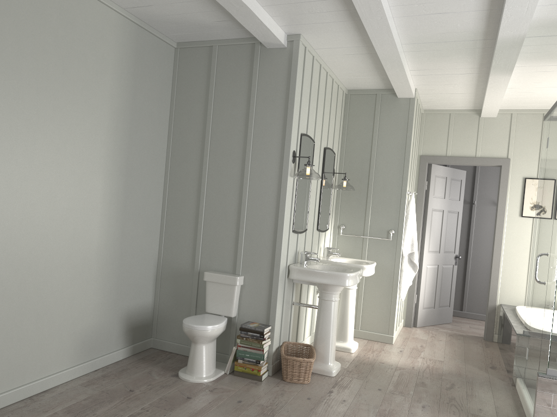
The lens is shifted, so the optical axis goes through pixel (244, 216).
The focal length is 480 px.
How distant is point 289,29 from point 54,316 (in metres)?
2.76

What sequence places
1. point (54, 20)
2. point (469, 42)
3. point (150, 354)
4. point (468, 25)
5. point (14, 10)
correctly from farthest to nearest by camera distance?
point (150, 354) > point (469, 42) > point (468, 25) > point (54, 20) > point (14, 10)

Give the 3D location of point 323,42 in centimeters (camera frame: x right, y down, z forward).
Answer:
(66, -145, 401)

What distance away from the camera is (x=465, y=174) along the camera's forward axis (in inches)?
258

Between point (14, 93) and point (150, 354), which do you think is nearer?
point (14, 93)

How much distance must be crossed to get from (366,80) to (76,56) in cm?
298

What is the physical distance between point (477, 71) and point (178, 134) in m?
2.81

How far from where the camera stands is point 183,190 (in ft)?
14.1

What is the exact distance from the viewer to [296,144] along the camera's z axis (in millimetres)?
4023

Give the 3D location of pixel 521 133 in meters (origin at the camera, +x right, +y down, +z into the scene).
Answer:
(3.26, -0.98, 5.67)

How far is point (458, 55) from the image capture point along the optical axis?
4.02m

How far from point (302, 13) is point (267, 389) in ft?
9.13

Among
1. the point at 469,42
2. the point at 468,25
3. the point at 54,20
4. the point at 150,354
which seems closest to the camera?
the point at 54,20

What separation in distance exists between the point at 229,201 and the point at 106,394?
1.78 meters

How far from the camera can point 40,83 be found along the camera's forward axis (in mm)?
3018

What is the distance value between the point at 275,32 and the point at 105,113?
142 cm

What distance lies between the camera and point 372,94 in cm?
537

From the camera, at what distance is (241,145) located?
160 inches

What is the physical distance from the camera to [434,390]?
3910mm

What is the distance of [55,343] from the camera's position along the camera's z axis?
3.33 meters

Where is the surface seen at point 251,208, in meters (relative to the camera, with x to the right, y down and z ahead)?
(0.05, -0.06, 4.02)

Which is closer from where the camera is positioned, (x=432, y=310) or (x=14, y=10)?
(x=14, y=10)

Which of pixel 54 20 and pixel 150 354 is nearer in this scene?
pixel 54 20
